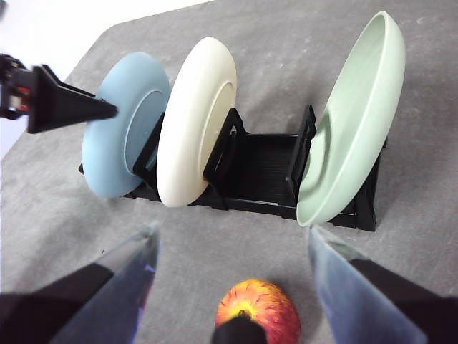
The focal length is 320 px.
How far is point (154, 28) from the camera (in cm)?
86.0
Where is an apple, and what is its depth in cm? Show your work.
Position in the image: (256, 300)
Endpoints: (223, 298), (299, 322)
Apparent size = √((299 - 223)² + (322 - 298)²) = 80 px
True size ≈ 7.1 cm
Distance from the camera = focal length · true size / apparent size = 320 · 7.1 / 80 = 28.4 cm
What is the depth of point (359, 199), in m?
0.293
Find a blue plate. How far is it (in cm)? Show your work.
Position in the image: (136, 86)
Endpoints: (100, 196), (146, 54)
Apparent size = √((146 - 100)² + (196 - 54)²) = 149 px
True size ≈ 19.1 cm
Distance from the camera = focal length · true size / apparent size = 320 · 19.1 / 149 = 41.0 cm
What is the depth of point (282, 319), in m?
0.271
